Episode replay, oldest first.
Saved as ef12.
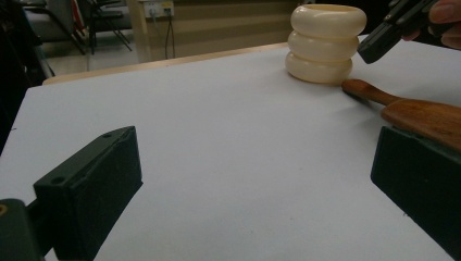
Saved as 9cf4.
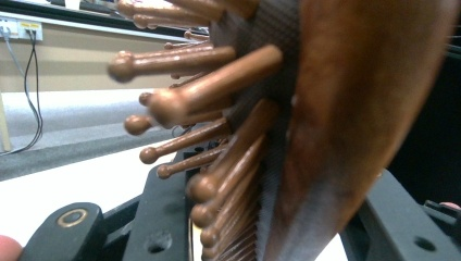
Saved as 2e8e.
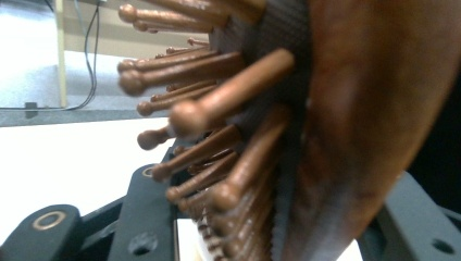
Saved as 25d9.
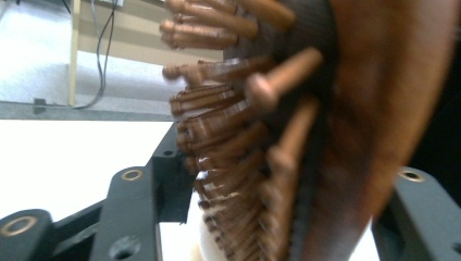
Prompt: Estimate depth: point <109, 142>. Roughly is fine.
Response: Approximately 291 millimetres

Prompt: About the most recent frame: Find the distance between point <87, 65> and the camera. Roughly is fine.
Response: Approximately 1284 millimetres

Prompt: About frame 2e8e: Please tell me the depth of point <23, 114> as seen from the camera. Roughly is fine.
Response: Approximately 1167 millimetres

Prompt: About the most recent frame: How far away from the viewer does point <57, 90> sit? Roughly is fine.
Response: Approximately 1407 millimetres

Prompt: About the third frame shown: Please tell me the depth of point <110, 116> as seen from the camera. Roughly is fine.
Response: Approximately 1370 millimetres

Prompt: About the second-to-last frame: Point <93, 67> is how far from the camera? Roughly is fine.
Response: Approximately 1264 millimetres

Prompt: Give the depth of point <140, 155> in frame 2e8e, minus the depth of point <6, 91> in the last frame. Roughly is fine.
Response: -970 millimetres

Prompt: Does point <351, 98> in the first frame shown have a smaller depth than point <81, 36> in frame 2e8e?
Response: Yes

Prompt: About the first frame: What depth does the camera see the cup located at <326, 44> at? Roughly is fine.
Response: Approximately 321 millimetres

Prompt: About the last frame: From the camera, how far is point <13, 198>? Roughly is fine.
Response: Approximately 189 millimetres

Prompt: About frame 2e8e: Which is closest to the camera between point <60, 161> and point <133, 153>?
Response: Point <60, 161>

